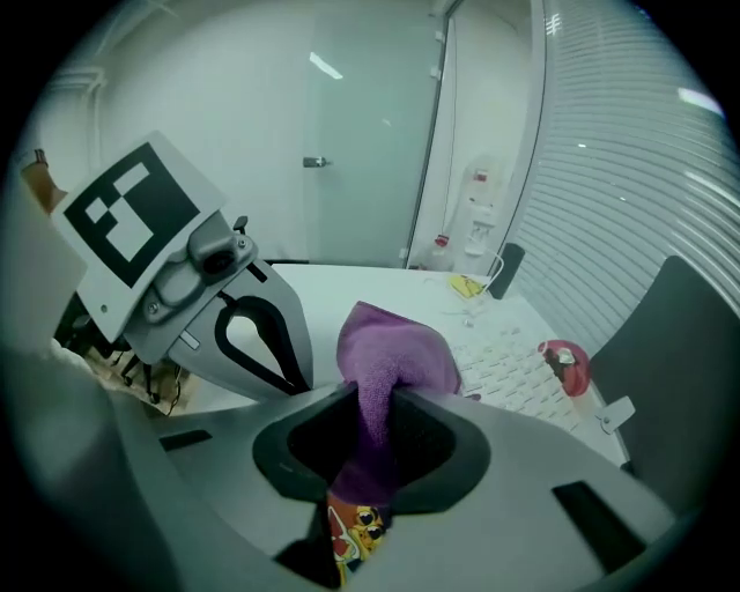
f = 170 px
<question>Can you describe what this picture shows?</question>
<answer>A gripper holds a purple fuzzy cloth above a white table in a bright room with a glass door and window blinds, while another gripper with a black-and-white square marker is on the left.</answer>
<question>what depth is the spot at x=504, y=404 at
[centimetres]</question>
<answer>13.6 centimeters.</answer>
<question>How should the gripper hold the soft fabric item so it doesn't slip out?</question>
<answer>Pinch a thick fold firmly.</answer>
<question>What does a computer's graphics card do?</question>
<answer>It processes and produces the images shown on the screen.</answer>
<question>Looking at this photo, what's the depth of the spot at x=286, y=197 in centimetres?</question>
<answer>119.8 centimeters.</answer>
<question>Which one is more distant from the lens: the spot at x=318, y=346 or the purple fuzzy cloth near x=393, y=347?</question>
<answer>The spot at x=318, y=346.</answer>
